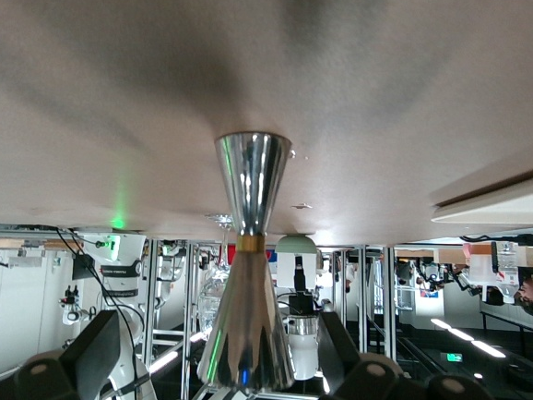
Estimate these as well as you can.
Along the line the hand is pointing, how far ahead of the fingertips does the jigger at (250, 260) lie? 1.4 centimetres
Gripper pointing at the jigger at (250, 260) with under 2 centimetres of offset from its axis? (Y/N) N
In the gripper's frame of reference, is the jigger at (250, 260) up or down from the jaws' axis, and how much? 3.1 centimetres up
